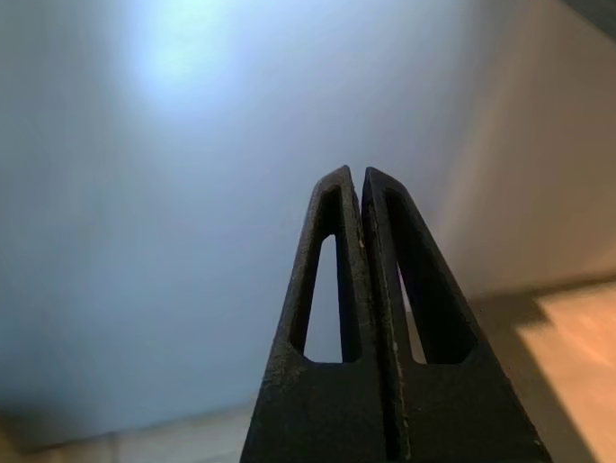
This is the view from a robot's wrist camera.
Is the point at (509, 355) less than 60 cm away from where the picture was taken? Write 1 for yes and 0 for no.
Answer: 0
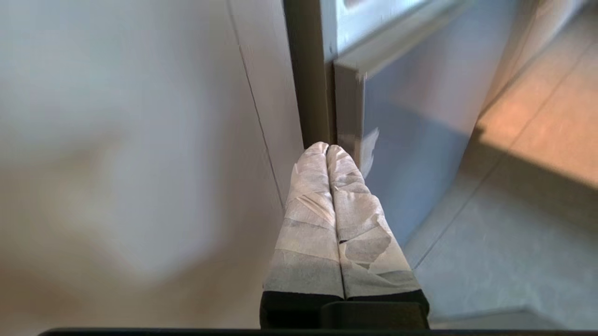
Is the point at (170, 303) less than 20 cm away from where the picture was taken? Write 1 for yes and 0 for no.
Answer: 0
